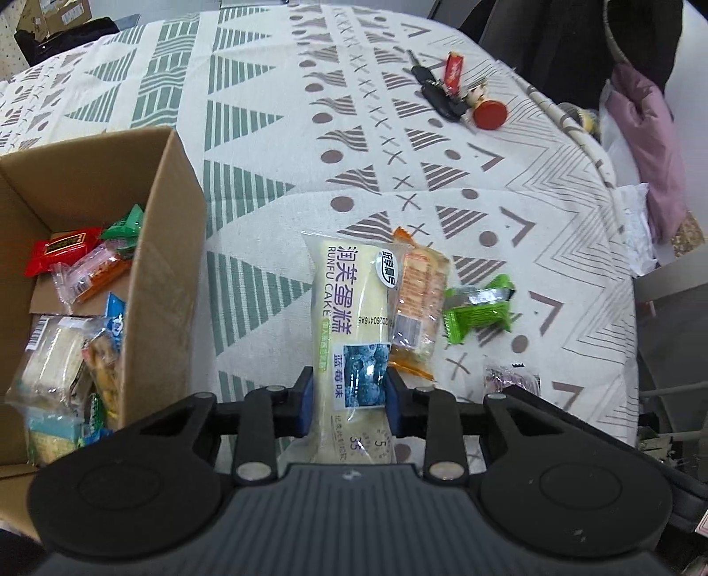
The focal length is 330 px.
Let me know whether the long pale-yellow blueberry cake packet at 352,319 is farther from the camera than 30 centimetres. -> Nope.
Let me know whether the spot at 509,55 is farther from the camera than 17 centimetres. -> Yep.
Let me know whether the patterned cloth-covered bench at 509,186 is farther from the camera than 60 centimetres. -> Nope.
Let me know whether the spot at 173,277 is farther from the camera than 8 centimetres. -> Yep.
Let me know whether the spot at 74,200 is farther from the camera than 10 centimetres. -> Yep.
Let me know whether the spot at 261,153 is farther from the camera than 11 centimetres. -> Yep.
